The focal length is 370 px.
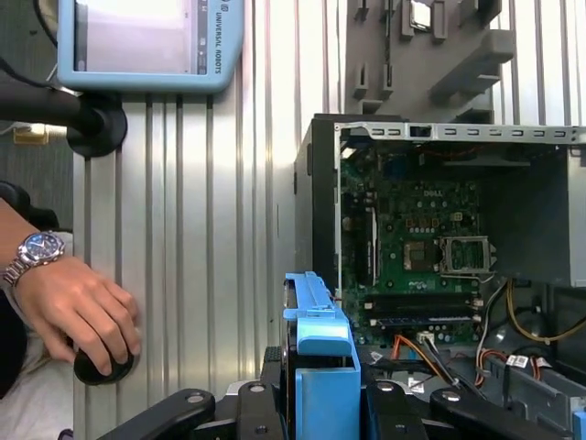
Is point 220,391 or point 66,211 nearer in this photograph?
point 220,391

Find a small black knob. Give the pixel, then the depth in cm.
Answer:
(96,368), 41.6 cm

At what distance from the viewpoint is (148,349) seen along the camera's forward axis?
474 millimetres

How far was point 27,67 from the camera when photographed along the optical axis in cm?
122.8

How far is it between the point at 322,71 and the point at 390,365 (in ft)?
1.29

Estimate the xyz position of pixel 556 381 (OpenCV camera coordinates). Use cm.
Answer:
(30.3, 18.0, 41.0)

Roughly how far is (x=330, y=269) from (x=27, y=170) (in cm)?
133.5

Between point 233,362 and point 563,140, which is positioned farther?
point 233,362

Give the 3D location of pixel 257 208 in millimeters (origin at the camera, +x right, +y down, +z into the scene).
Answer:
(-44, -21, 492)

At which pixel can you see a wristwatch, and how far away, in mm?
(32, 252), 429 mm

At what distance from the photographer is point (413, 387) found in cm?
43.1

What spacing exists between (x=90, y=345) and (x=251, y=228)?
0.753 feet

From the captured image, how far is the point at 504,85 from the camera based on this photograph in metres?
0.53

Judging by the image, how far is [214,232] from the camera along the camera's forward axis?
0.49m

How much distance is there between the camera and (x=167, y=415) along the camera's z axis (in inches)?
3.81

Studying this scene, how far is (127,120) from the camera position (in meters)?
0.48

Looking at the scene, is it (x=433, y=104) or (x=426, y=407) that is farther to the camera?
(x=433, y=104)

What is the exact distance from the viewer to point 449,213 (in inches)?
19.25

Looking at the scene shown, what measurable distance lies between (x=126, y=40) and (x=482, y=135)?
0.43 meters
